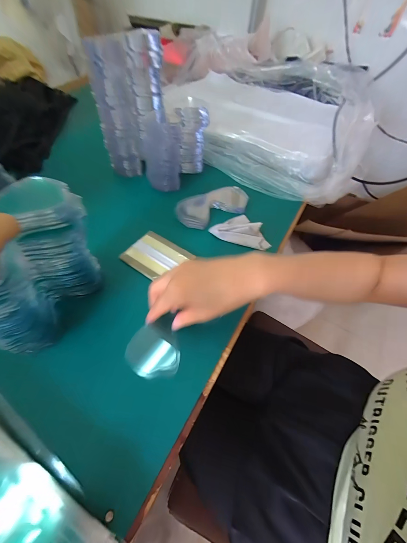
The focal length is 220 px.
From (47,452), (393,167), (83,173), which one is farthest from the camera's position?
(393,167)

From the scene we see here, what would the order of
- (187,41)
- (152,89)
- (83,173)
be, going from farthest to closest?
(187,41) → (83,173) → (152,89)

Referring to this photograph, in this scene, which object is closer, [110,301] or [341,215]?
[110,301]

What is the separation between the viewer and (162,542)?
427mm

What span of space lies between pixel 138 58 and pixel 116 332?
0.475 m

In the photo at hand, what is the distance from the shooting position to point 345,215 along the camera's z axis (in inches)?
39.44

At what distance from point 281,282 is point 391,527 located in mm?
182

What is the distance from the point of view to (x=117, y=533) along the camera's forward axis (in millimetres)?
183

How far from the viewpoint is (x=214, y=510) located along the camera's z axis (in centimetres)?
39.3

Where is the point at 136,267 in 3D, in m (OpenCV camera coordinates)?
(-0.105, -0.006, 0.345)

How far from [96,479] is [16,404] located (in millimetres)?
124

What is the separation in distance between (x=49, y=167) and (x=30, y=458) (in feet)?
2.419

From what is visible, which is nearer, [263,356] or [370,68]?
[263,356]

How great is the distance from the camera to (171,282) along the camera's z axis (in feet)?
0.745

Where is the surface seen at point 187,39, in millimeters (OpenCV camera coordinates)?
(-57, -813, 769)

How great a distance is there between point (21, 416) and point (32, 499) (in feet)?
0.265

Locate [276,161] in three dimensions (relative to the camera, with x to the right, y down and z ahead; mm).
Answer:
(158, -239, 478)

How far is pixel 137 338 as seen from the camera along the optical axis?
1.088 ft

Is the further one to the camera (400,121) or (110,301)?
(400,121)

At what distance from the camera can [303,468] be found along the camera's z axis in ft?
0.891

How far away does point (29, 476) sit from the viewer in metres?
0.199

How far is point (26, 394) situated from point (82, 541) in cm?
15.5

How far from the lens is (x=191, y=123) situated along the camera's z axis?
42.9cm
